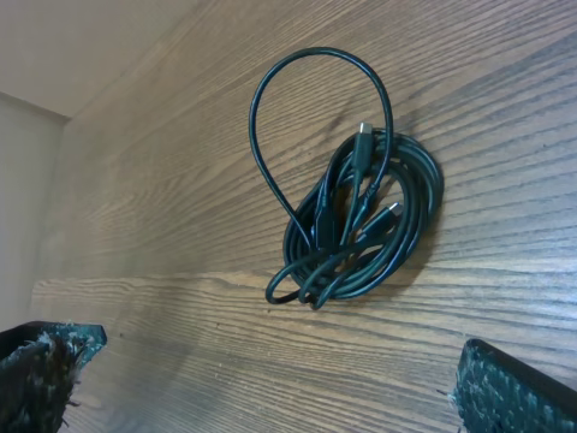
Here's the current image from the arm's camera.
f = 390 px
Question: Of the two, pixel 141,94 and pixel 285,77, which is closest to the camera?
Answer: pixel 285,77

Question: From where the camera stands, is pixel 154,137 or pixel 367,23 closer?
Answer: pixel 367,23

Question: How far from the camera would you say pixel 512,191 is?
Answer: around 216 millimetres

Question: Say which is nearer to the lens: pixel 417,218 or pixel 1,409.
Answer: pixel 1,409

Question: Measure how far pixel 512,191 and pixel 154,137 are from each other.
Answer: around 468 millimetres

